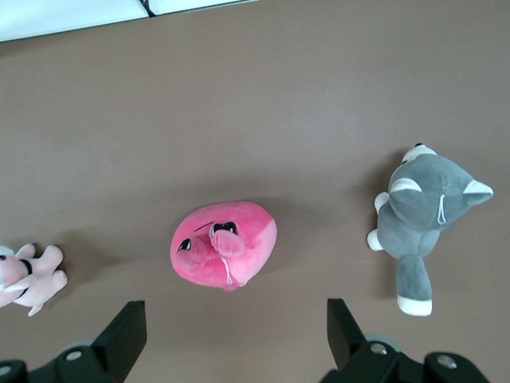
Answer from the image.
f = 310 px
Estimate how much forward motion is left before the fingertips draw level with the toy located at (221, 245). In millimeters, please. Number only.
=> 261
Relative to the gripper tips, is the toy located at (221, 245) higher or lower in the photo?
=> higher
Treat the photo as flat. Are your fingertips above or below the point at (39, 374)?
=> above
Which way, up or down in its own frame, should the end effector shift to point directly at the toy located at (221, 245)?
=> down
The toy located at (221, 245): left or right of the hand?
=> left
